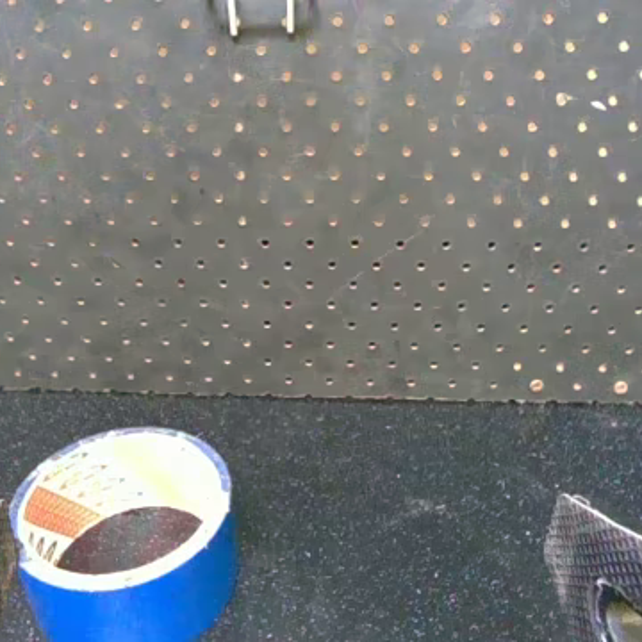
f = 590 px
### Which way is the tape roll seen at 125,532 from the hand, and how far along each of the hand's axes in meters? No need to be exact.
left by 0.08, down by 0.15, forward by 0.13

